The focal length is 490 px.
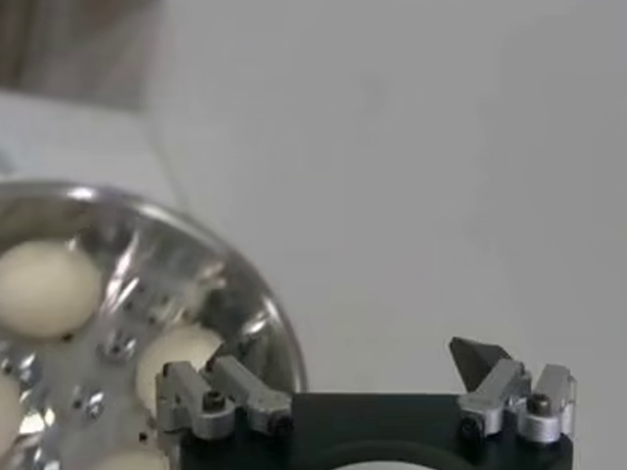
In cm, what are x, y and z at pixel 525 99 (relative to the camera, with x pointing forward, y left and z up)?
(36.4, -16.2, 10.3)

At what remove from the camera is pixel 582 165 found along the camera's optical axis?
1.084 feet

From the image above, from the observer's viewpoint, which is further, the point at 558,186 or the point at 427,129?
the point at 427,129

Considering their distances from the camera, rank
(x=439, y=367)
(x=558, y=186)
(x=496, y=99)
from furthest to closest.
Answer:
(x=439, y=367) > (x=496, y=99) > (x=558, y=186)

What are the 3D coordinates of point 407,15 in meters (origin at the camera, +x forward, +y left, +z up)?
(0.461, -0.090, 0.209)

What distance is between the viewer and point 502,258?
1.259 feet

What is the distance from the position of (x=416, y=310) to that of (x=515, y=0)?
27.1 cm

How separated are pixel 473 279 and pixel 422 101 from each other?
0.170 metres

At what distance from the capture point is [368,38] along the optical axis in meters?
0.509

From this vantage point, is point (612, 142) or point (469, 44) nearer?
point (612, 142)

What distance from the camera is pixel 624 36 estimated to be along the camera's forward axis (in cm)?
31.1

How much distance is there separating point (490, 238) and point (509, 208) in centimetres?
3.0

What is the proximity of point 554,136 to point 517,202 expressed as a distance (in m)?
0.055

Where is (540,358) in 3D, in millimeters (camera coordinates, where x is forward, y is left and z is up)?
(357, -170, -92)

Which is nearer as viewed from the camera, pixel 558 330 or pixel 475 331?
pixel 558 330

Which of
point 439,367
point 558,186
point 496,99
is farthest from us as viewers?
point 439,367

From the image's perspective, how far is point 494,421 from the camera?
14.5 centimetres

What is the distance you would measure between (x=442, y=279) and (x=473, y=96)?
0.159 metres

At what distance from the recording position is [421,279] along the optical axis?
45.0cm

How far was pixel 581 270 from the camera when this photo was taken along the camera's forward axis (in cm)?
33.2

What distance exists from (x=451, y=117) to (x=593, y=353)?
0.219 metres

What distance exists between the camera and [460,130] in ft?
1.359

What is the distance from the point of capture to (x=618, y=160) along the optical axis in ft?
1.024
